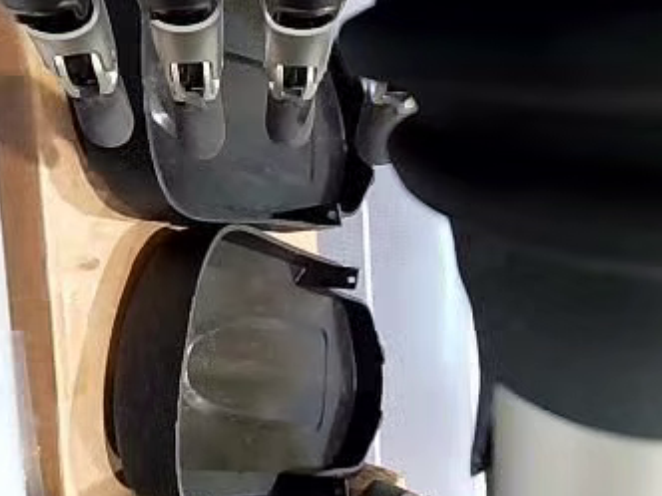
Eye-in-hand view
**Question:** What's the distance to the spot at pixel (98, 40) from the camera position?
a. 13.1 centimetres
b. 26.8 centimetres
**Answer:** a

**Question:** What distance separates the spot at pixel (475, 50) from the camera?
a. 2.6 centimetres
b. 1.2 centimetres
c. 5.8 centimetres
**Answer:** c

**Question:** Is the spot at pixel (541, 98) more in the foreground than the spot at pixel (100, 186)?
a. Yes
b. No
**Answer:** a

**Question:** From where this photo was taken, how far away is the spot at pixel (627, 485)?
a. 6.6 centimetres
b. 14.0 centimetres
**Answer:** a

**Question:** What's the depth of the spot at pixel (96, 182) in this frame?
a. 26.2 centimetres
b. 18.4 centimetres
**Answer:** a

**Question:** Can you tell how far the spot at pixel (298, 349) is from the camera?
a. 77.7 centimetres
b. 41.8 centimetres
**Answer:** b

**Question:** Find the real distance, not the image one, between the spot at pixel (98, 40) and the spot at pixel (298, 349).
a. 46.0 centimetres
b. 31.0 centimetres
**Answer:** b

